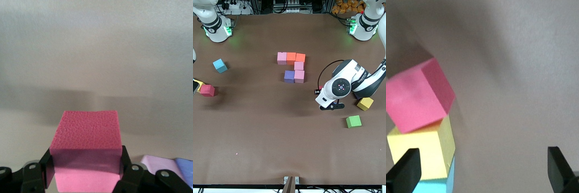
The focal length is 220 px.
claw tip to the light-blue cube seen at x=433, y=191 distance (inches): 5.8
